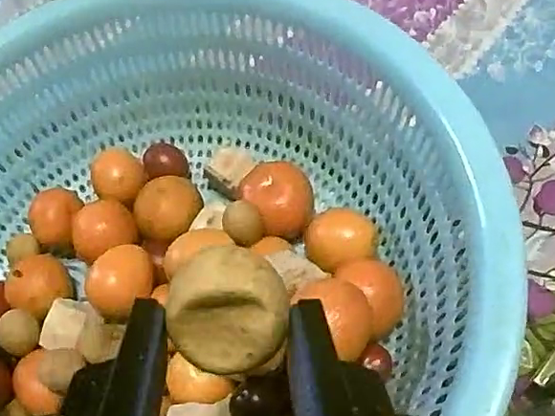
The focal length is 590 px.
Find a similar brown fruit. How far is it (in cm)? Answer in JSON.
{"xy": [225, 308], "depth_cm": 11.2}
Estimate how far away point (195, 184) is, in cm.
36.7
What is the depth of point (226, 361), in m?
0.114
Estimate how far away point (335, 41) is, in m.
0.284
